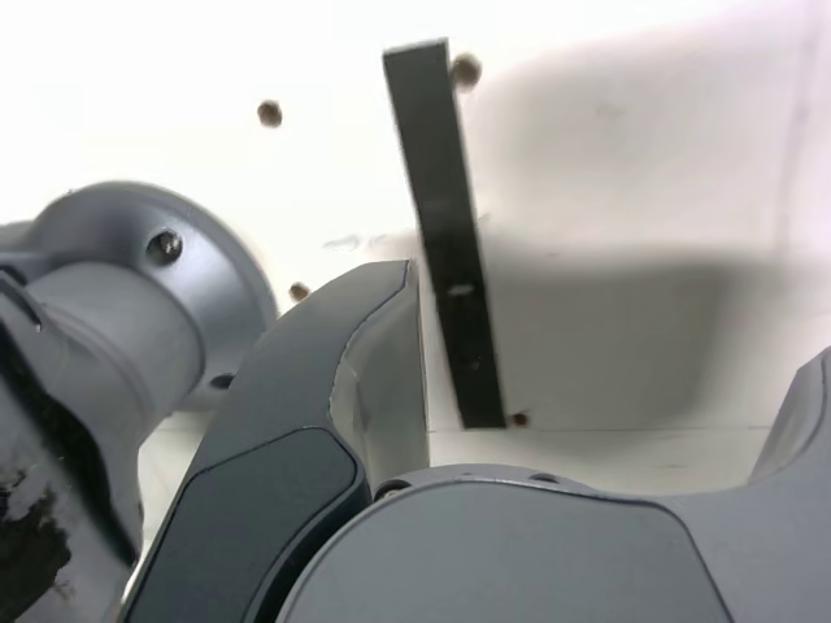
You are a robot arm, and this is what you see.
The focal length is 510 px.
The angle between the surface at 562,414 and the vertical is 90°.
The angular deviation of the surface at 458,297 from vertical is 90°.
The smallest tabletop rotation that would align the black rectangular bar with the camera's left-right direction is 78°.
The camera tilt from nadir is 33°.
